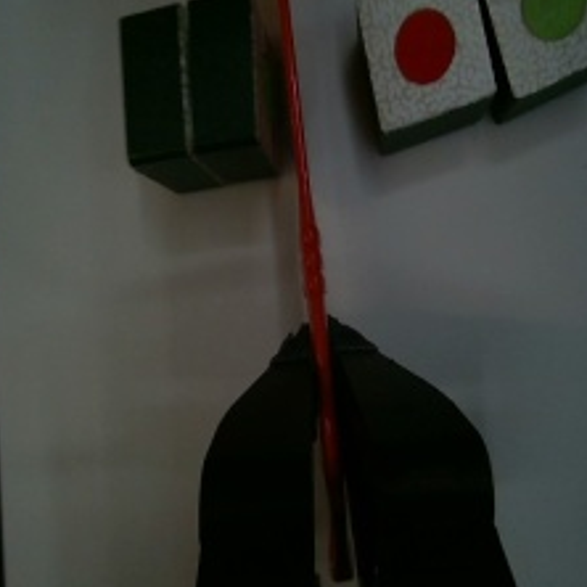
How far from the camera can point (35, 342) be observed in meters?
0.171

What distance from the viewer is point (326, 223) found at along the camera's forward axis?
0.153m

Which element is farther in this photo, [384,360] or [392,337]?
[392,337]

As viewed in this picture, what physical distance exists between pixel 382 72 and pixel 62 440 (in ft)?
0.522

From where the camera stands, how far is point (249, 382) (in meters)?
0.157

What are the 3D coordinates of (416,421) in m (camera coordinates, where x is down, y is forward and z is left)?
(0.019, 0.080, -0.024)

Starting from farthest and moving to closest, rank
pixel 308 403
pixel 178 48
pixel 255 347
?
pixel 255 347
pixel 178 48
pixel 308 403

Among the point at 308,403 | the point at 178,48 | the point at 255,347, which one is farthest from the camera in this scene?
the point at 255,347

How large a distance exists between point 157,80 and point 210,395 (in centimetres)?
8.5

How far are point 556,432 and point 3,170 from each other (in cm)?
22.7

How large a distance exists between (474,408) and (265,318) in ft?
0.260

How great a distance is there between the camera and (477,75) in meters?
0.120

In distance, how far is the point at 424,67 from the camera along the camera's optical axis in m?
0.122

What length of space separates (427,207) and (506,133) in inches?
1.33

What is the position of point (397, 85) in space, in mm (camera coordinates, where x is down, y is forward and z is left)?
(-47, 123, -32)

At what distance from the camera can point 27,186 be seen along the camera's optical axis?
0.563ft

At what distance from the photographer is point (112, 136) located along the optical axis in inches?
6.54

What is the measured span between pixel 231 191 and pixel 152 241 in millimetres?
35

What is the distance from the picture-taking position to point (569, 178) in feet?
0.459

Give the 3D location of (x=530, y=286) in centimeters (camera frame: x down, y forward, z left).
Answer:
(-0.2, 14.2, -8.3)

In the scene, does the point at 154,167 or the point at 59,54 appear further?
the point at 59,54

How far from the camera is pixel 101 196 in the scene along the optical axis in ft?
0.546

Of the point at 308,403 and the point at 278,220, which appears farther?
the point at 278,220
